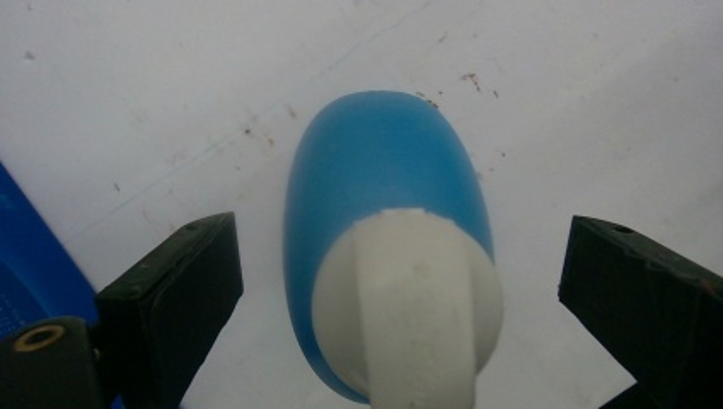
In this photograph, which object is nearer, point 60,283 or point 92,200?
point 60,283

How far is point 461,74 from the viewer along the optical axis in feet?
0.82

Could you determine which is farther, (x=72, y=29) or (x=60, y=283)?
(x=72, y=29)

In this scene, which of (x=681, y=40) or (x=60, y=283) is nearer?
(x=60, y=283)

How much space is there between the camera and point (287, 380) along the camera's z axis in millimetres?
250

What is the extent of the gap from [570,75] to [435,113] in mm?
99

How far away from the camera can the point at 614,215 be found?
0.838 feet

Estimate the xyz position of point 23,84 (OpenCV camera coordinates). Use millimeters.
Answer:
(-222, -79, 241)

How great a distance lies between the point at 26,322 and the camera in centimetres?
18.8

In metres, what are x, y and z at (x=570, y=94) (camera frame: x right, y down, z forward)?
(0.143, -0.076, 0.252)

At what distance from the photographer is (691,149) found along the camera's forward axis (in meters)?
0.26

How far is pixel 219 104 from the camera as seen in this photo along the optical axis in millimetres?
244

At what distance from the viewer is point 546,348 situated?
256mm

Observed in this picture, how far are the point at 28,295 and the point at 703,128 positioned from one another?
0.43 meters

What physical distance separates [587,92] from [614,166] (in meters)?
0.05

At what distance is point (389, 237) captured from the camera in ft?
0.21

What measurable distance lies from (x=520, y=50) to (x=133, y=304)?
26.9 centimetres

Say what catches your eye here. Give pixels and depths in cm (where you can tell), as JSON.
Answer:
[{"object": "blue box", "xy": [33, 256], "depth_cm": 21.6}, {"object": "bottle", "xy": [384, 171]}]
